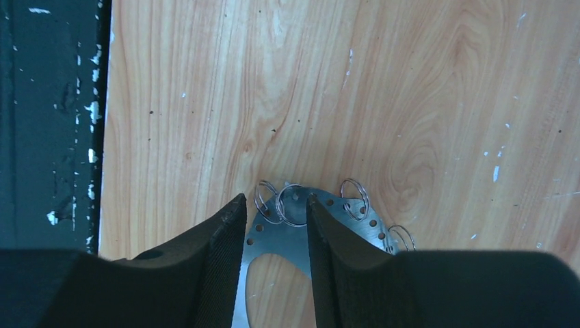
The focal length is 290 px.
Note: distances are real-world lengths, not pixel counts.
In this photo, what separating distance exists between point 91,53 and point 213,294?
5.21 inches

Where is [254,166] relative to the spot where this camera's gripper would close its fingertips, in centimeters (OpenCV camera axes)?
(-1.1, -1.7, 0.8)

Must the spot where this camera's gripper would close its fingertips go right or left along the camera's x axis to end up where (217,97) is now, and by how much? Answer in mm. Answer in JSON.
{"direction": "left", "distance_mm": 29}

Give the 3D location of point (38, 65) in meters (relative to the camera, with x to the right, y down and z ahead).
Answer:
(-0.122, -0.048, 0.143)

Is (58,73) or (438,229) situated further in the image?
(438,229)

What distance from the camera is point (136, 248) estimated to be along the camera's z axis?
0.164m

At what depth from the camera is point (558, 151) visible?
16.0 cm

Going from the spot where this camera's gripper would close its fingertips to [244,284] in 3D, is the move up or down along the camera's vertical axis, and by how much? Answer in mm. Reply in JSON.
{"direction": "down", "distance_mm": 51}

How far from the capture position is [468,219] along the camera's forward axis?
0.167 m

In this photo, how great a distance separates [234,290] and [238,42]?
0.114m

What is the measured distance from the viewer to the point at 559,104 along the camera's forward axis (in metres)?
0.155

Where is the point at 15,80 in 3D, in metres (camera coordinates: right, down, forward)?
(-0.134, -0.041, 0.144)

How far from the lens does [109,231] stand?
0.162 m

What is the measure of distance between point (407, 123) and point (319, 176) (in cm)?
5.5

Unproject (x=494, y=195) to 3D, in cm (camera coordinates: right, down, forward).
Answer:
(11.7, 1.9, 16.4)

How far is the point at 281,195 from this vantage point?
159 mm

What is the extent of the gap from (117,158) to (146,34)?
65 millimetres

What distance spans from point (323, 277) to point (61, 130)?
0.497ft

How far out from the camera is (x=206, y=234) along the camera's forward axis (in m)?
0.092

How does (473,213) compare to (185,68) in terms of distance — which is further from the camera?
(473,213)

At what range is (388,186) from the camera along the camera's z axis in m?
0.161

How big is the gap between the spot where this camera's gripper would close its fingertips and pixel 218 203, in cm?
3.4

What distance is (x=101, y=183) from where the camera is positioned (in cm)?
15.7

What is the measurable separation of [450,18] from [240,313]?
0.196m
